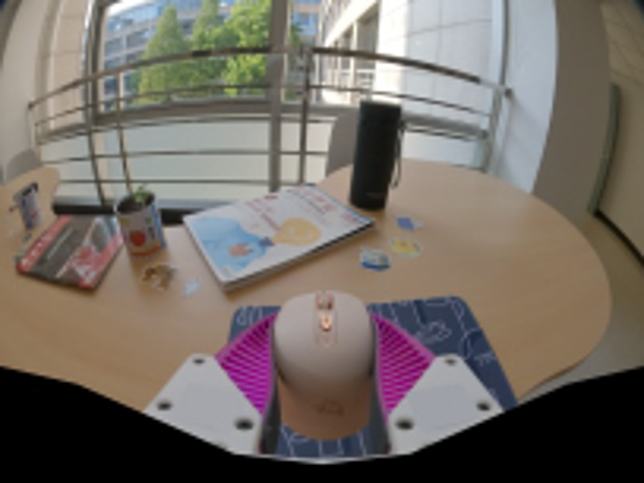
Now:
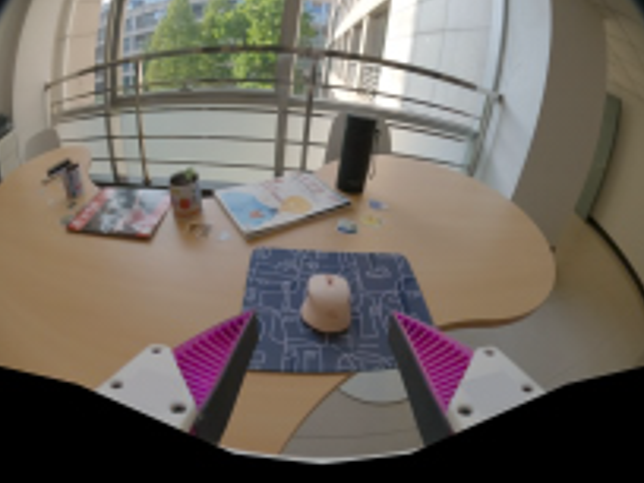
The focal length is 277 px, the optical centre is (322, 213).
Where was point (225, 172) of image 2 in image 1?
[217, 189]
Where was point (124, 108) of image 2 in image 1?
[108, 125]
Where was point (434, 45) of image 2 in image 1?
[430, 44]
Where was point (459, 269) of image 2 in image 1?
[526, 305]
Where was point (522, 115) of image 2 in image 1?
[534, 108]
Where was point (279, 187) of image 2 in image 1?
[272, 207]
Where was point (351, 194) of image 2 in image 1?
[371, 210]
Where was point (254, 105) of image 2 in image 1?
[243, 114]
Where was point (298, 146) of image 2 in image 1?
[294, 157]
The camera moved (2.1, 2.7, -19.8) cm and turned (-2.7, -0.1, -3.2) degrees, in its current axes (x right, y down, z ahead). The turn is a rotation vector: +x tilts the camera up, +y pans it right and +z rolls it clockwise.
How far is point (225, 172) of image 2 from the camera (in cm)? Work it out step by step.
In image 1: (217, 189)
Lens distortion: small
With the camera's turn undone = (217, 189) rotated by (2.7, 0.1, 3.2) degrees = (219, 170)
Disparity in x = 219 - 225 = -6 px, too small to triangulate
Depth ~ 199.0 cm
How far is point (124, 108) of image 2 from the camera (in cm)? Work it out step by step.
In image 1: (108, 125)
Lens distortion: too large to triangulate
Depth ~ 167.1 cm
